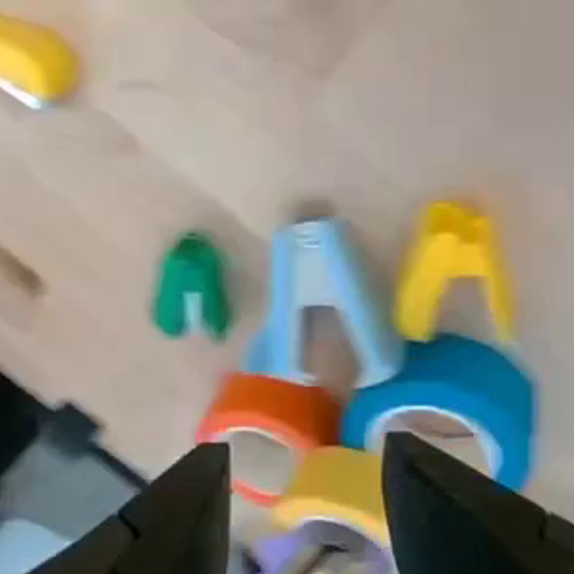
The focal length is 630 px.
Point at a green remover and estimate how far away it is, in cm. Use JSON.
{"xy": [190, 287], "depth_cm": 21.8}
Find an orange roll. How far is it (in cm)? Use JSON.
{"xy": [267, 410], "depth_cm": 23.7}
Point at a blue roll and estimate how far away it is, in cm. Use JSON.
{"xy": [451, 402], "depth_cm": 19.2}
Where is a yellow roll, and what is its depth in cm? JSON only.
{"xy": [329, 491], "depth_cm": 21.4}
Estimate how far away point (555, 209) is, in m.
0.164
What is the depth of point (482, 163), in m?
0.164
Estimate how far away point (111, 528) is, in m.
0.071
